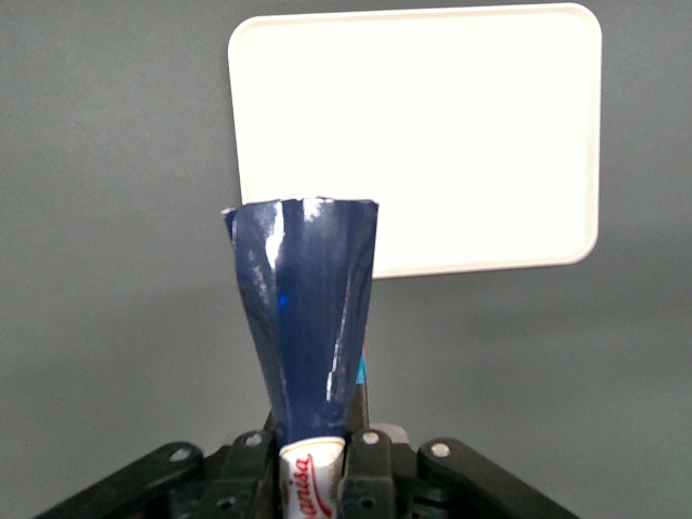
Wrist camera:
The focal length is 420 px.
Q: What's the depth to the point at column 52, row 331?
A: Around 36.9 cm.
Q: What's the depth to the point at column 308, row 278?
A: Around 11.0 cm.
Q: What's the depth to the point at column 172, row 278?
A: Around 36.4 cm.
